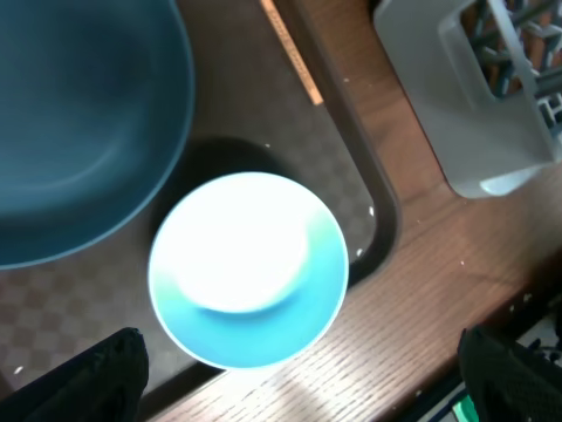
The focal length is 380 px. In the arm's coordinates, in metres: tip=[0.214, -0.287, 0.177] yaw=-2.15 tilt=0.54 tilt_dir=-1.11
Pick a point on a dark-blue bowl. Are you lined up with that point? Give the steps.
Dark-blue bowl: pixel (41, 117)
Where the gripper would land: (226, 259)
Gap right in the picture: about -0.115 m
Gap up in the picture: about 0.091 m
Picture right, in the arm's axes = (cos(yaw), sin(yaw)) = (cos(-2.15), sin(-2.15)) = (-0.547, -0.837)
Picture up, in the arm's axes = (-sin(yaw), cos(yaw)) = (0.837, -0.547)
Move = gap right * picture right + gap up * picture up = -0.115 * (-0.547, -0.837) + 0.091 * (0.837, -0.547) = (0.139, 0.046) m
Target = tip + move = (0.214, -0.287) + (0.139, 0.046) = (0.353, -0.241) m
Distance to move = sqrt(0.139^2 + 0.046^2) = 0.146 m
Lined up (within 0.02 m)? 0.146 >= 0.02, so no
